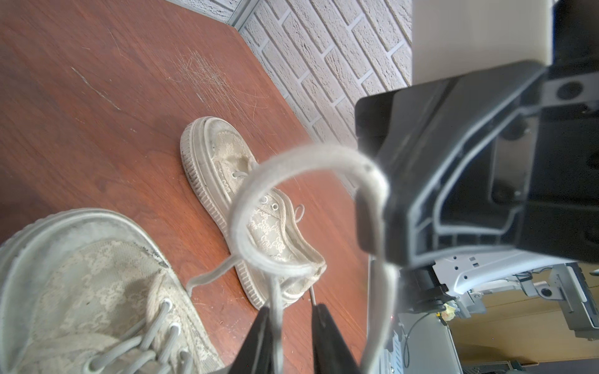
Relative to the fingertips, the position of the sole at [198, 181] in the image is higher.
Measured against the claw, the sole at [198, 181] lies left.
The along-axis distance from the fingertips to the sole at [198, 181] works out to 0.161 metres.
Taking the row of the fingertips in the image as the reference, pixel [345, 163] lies above it.
